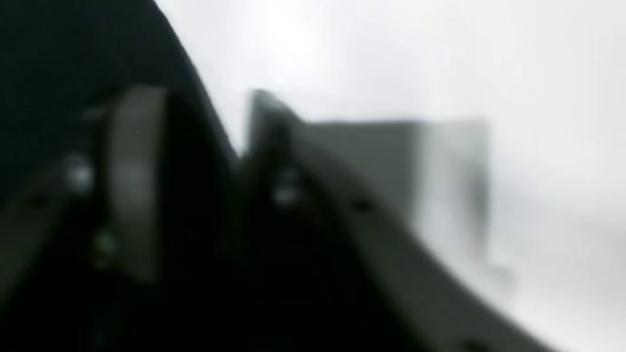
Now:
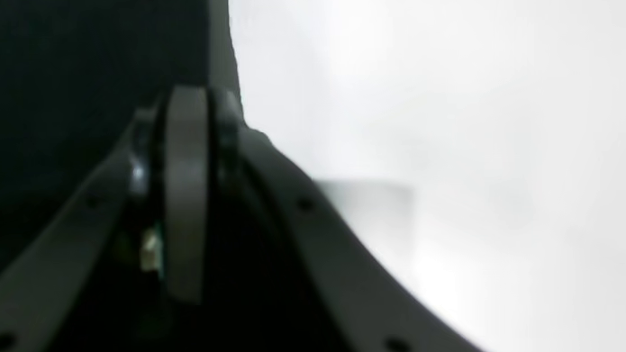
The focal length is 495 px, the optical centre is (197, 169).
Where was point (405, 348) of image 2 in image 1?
on the gripper
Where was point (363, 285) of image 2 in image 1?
on the gripper
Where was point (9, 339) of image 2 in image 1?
on the gripper
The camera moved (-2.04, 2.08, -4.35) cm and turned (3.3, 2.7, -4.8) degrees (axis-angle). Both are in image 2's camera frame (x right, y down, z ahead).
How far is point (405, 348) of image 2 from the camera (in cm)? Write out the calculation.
Same point in image 1: it moves with the camera, so can't triangulate
Depth by eye ≈ 5.8 cm
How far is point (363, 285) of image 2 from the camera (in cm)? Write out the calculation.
Same point in image 1: it moves with the camera, so can't triangulate
Depth by eye ≈ 6.7 cm
